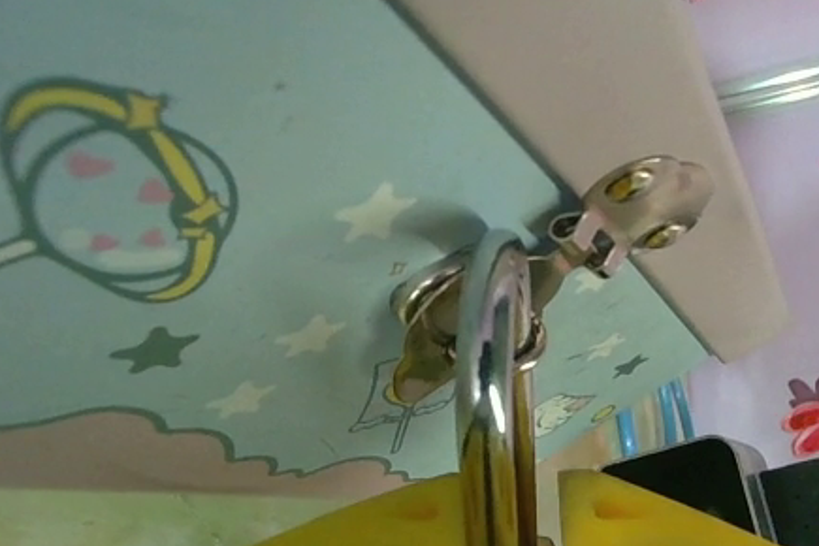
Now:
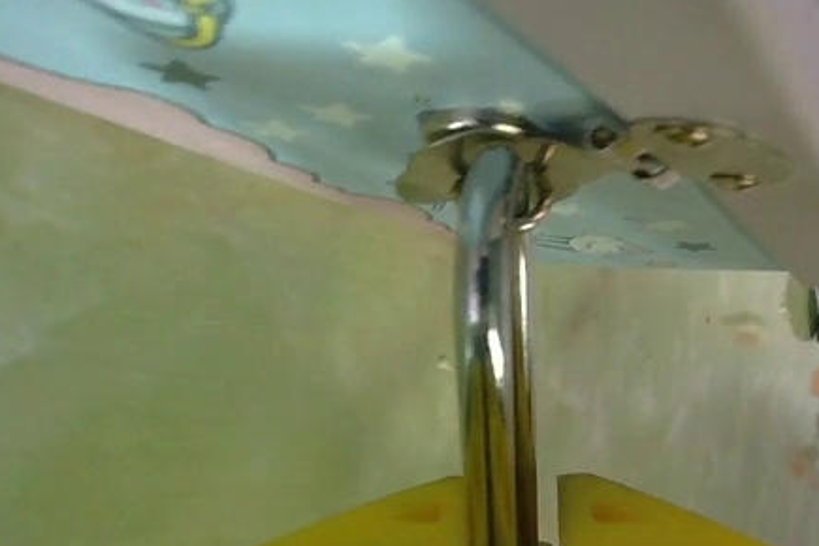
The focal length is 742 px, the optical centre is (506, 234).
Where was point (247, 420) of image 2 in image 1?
out of view
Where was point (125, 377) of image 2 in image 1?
out of view
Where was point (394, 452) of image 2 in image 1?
out of view
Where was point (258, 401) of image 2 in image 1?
out of view
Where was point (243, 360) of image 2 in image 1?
out of view
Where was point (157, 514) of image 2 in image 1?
out of view
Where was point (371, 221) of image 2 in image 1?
out of view
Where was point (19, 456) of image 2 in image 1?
out of view
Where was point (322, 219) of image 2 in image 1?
out of view
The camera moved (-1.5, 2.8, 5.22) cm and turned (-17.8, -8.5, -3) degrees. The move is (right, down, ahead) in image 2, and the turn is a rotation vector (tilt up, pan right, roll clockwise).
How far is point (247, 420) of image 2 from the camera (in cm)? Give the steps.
In image 1: out of view, so can't triangulate
Depth by eye: about 10.1 cm
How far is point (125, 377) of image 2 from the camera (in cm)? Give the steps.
In image 1: out of view, so can't triangulate
Depth by eye: about 8.6 cm
